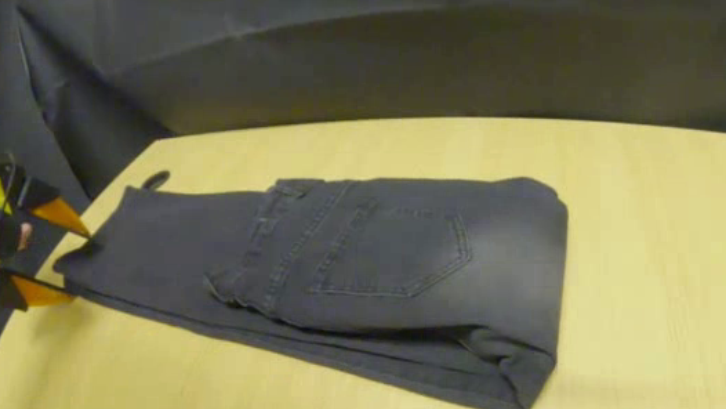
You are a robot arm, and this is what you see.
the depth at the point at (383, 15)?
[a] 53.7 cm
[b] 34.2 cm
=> [a] 53.7 cm
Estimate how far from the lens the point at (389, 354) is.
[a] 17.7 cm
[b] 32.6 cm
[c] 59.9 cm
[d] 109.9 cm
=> [b] 32.6 cm
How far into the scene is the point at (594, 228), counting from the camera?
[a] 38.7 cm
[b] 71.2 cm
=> [a] 38.7 cm
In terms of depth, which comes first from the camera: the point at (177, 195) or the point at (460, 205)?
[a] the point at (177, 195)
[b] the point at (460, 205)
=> [b] the point at (460, 205)
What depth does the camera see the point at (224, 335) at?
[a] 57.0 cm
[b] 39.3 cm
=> [b] 39.3 cm
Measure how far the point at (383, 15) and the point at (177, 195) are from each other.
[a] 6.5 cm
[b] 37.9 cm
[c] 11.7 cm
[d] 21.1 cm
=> [b] 37.9 cm
